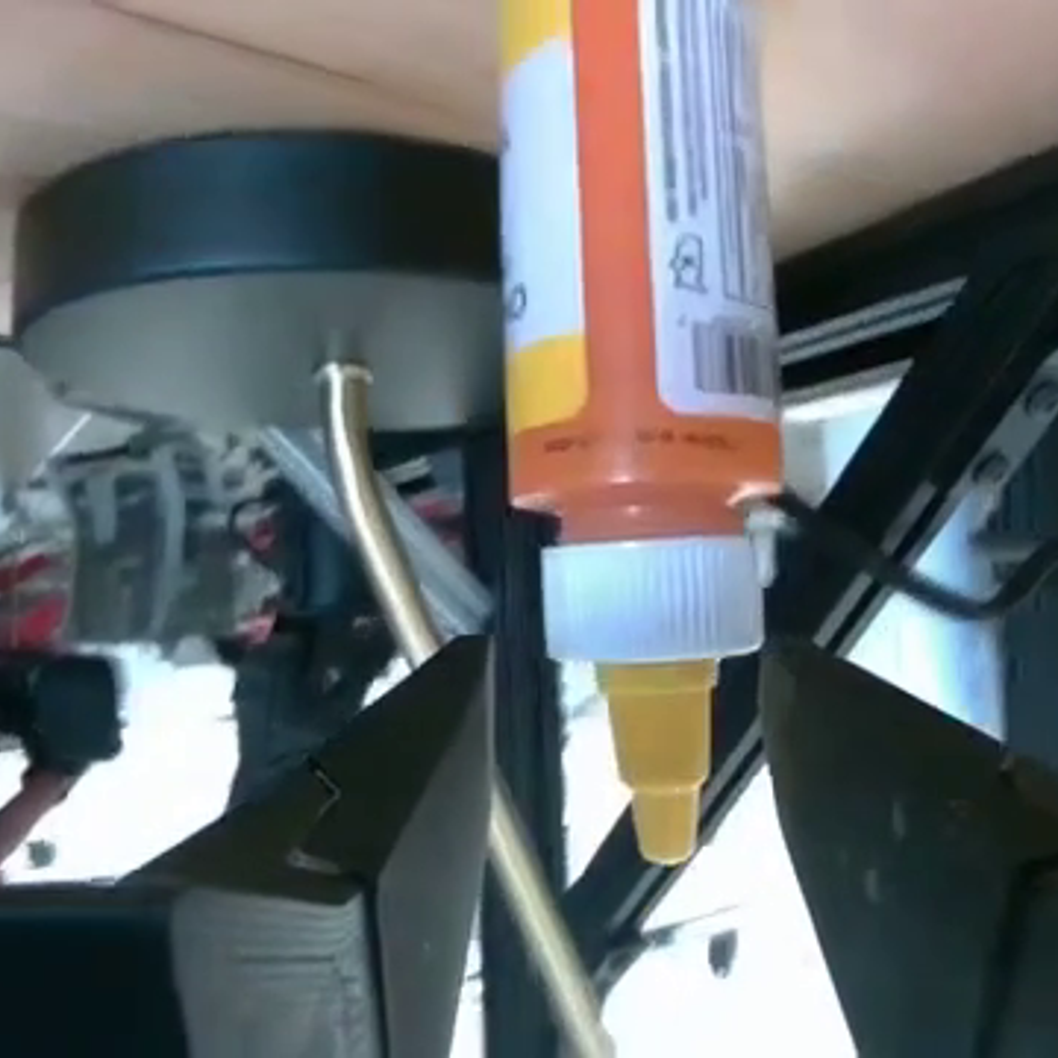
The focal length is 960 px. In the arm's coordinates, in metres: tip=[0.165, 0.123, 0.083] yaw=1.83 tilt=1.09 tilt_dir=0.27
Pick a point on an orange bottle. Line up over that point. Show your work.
Orange bottle: at (636, 204)
Spot straight below the gripper: (639, 416)
Offset right in the image ≈ 0.001 m
Offset up in the image ≈ 0.000 m
Image right, in the arm's axes = (cos(yaw), sin(yaw)) = (cos(1.83), sin(1.83)) = (-0.256, 0.967)
Image up, in the arm's axes = (-sin(yaw), cos(yaw)) = (-0.967, -0.256)
Move = offset right · image right + offset up · image up = 0.001 · (-0.256, 0.967) + 0.000 · (-0.967, -0.256) = (0.000, 0.001) m
Target = tip + move = (0.165, 0.123) + (0.000, 0.001) = (0.165, 0.124) m
Length of the move = √(0.000² + 0.001²) = 0.001 m
Lined up to begin with (within 0.02 m)? 0.001 < 0.02, so yes
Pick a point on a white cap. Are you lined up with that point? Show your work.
White cap: at (650, 601)
Spot straight below the gripper: (639, 416)
Offset right in the image ≈ 0.001 m
Offset up in the image ≈ -0.004 m
Image right, in the arm's axes = (cos(yaw), sin(yaw)) = (cos(1.83), sin(1.83)) = (-0.256, 0.967)
Image up, in the arm's axes = (-sin(yaw), cos(yaw)) = (-0.967, -0.256)
Move = offset right · image right + offset up · image up = 0.001 · (-0.256, 0.967) + (-0.004) · (-0.967, -0.256) = (0.004, 0.002) m
Target = tip + move = (0.165, 0.123) + (0.004, 0.002) = (0.169, 0.125) m
Length of the move = √(0.004² + 0.002²) = 0.004 m
Lined up (within 0.02 m)? 0.004 < 0.02, so yes
